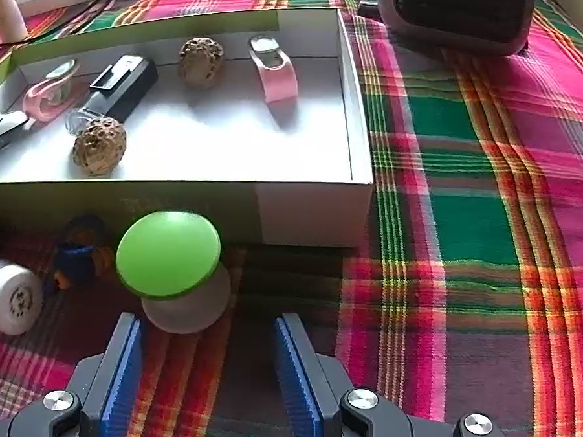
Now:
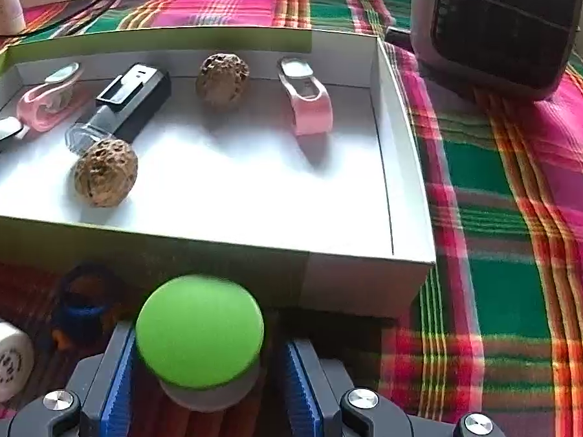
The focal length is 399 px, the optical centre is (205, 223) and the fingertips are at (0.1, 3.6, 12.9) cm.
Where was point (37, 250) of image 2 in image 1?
[42, 211]
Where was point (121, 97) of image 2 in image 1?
[111, 83]
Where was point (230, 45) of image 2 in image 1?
[206, 31]
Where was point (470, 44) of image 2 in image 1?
[433, 7]
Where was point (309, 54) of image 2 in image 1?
[277, 31]
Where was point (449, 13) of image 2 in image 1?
out of view
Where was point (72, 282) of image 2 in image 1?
[69, 233]
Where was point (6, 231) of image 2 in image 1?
[17, 196]
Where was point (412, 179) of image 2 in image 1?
[361, 123]
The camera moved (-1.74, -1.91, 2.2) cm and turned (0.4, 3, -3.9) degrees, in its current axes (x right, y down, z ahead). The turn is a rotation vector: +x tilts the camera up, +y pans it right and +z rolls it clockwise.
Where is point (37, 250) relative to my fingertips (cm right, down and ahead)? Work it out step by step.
In image 1: (42, 211)
Lens distortion: too large to triangulate
Depth ≈ 13.7 cm
Right of the camera ≈ -6.1 cm
Down from the camera ≈ 1.0 cm
Offset = (right, down, depth) - fingertips = (-6.1, 1.0, 13.7) - (0.1, 3.6, 12.9) = (-6.2, -2.6, 0.8) cm
Between the fingers? no
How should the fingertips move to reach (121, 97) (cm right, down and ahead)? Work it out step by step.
In image 1: (111, 83)
Lens distortion: too large to triangulate
Depth ≈ 18.9 cm
Right of the camera ≈ -4.2 cm
Down from the camera ≈ -6.3 cm
Offset = (right, down, depth) - fingertips = (-4.2, -6.3, 18.9) - (0.1, 3.6, 12.9) = (-4.3, -9.9, 6.0) cm
Between the fingers? no
